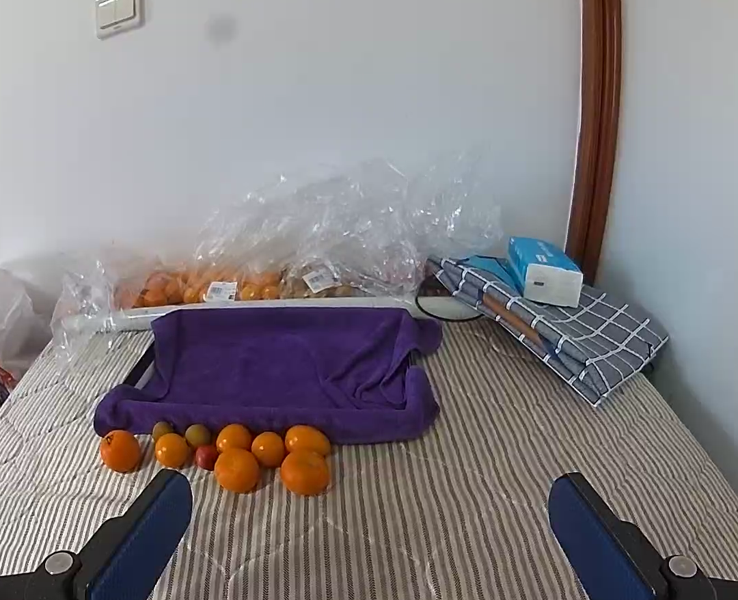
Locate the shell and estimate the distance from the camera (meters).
I can't find the shell in this picture.
